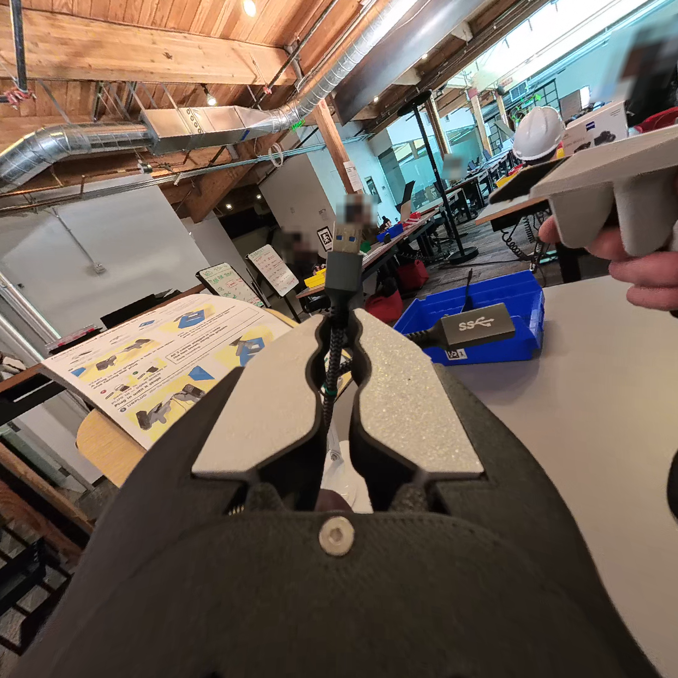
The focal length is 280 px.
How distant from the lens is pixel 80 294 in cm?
352.2

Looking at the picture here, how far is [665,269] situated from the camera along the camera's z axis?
0.565ft

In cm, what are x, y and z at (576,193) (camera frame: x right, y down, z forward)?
(15.4, -9.5, 18.5)

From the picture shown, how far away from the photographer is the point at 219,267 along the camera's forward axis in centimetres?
158.0

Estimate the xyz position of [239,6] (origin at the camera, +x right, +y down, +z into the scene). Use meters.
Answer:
(-1.017, -3.393, 2.900)

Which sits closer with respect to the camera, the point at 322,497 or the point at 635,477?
the point at 322,497

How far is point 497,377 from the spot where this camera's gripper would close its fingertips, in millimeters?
503

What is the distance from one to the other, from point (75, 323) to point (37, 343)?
1.304 ft

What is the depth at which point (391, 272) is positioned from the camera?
3.712 meters

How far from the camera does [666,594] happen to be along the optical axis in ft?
0.761

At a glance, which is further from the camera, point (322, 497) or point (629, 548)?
point (629, 548)

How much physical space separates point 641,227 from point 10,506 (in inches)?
112.47

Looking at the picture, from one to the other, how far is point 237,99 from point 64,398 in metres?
4.730

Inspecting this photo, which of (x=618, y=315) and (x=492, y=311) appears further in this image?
(x=618, y=315)

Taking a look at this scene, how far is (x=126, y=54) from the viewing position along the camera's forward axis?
2470 millimetres

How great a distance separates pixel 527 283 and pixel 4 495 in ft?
9.337

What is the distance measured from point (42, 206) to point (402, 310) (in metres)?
4.369

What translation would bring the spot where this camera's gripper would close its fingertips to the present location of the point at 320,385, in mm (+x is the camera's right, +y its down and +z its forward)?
(-7, 28, -39)

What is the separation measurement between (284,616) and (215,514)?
2.3cm

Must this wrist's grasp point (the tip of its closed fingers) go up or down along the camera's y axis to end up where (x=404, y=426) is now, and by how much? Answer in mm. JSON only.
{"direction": "down", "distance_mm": 33}

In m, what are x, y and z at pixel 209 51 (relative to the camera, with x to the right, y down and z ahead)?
(-1.376, -3.063, 3.033)

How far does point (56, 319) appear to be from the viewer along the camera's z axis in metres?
3.339

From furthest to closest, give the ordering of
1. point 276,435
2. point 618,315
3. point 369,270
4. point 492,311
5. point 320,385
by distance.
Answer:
1. point 369,270
2. point 618,315
3. point 492,311
4. point 320,385
5. point 276,435

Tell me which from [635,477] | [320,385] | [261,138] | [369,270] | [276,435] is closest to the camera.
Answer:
[276,435]

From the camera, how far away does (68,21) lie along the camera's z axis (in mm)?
2214

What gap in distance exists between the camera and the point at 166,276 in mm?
4220

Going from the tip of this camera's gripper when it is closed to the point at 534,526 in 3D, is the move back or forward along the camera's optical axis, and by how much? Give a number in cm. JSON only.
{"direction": "back", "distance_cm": 8.9}
